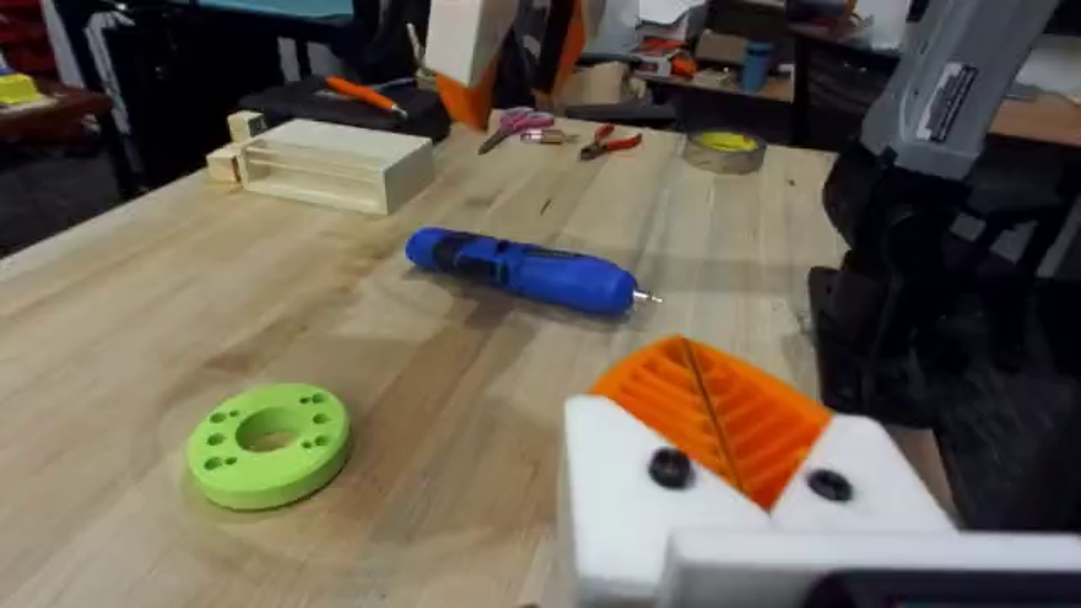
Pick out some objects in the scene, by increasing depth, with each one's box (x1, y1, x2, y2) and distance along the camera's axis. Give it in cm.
green plastic ring: [187, 383, 350, 510]; 37.0 cm
blue electric screwdriver: [405, 228, 660, 316]; 48.3 cm
small wooden block: [206, 144, 240, 184]; 70.4 cm
small wooden block: [228, 110, 267, 144]; 72.7 cm
tape roll: [682, 130, 767, 174]; 80.0 cm
orange pen: [326, 76, 409, 118]; 82.4 cm
red pliers: [579, 123, 642, 160]; 84.4 cm
pink scissors: [478, 106, 556, 155]; 92.3 cm
blue cup: [740, 41, 774, 93]; 177.6 cm

